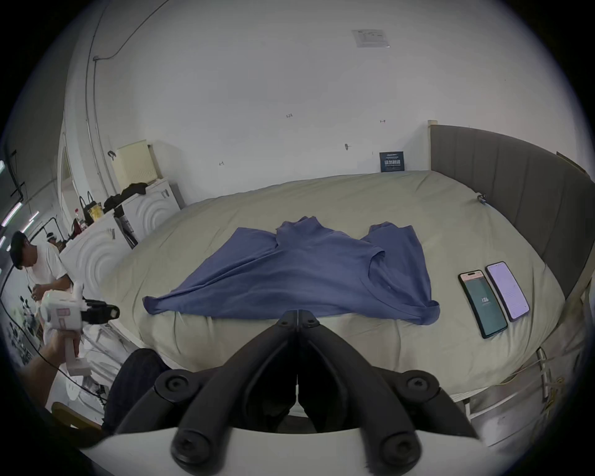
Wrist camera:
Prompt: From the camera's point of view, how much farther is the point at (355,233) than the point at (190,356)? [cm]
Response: Around 22.8cm deeper.

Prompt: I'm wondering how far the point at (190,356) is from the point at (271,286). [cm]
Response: The distance is about 25.2cm.

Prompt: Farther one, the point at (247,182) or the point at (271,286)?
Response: I'd go with the point at (247,182).

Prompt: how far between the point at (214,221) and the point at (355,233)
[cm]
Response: Close to 70.5cm.

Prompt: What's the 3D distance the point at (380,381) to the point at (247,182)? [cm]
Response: ~146.2cm

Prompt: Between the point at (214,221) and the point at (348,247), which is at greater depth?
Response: The point at (214,221), by depth.

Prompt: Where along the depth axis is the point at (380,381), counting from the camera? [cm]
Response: About 4.4cm from the camera.

